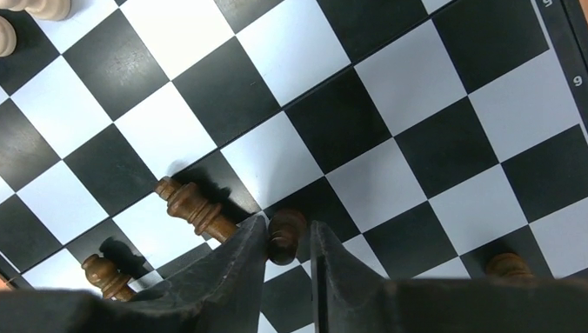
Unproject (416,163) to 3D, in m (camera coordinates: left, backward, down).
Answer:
(-0.050, -0.151, -0.001)

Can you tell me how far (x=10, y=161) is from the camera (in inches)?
6.59

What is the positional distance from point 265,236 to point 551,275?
130 mm

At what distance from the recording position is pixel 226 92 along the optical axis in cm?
14.9

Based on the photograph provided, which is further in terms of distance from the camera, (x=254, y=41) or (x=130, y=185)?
(x=130, y=185)

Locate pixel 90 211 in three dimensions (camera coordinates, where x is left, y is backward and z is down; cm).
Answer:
(9.3, -17.2, 2.1)

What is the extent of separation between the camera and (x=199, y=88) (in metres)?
0.149

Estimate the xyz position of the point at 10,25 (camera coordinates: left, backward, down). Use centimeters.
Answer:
(10.9, -14.7, -5.4)

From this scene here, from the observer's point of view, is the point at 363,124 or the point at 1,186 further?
the point at 1,186

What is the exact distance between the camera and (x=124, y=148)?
160 millimetres

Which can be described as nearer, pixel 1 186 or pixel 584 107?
pixel 584 107

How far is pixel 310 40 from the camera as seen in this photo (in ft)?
0.459

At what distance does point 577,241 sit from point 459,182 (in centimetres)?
6.0

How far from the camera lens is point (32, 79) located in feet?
0.507

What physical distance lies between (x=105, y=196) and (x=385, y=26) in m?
0.138

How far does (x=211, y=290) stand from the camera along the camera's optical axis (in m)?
0.076

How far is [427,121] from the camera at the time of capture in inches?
5.71

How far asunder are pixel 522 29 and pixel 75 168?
0.615 ft

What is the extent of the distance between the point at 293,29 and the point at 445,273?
4.85 inches

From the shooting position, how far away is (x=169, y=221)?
169 millimetres

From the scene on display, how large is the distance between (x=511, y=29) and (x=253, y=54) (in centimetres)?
9.4
